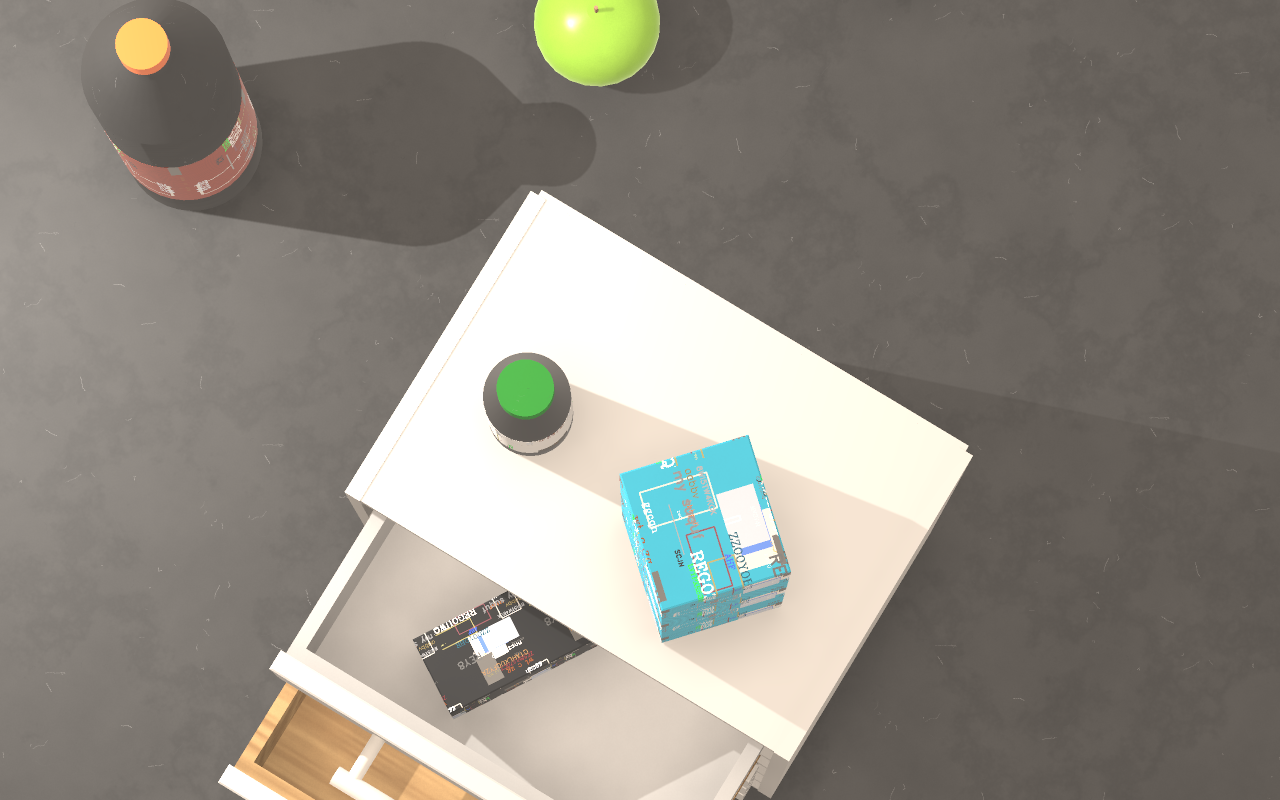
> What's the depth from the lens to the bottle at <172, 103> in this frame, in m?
2.81
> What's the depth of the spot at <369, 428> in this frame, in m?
3.05
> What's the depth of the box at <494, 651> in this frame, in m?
2.64
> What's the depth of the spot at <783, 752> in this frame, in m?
2.60
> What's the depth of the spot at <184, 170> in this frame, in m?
2.93
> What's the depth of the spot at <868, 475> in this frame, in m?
2.61
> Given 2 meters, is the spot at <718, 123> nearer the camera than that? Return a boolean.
false
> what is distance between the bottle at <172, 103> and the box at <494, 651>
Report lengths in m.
0.40
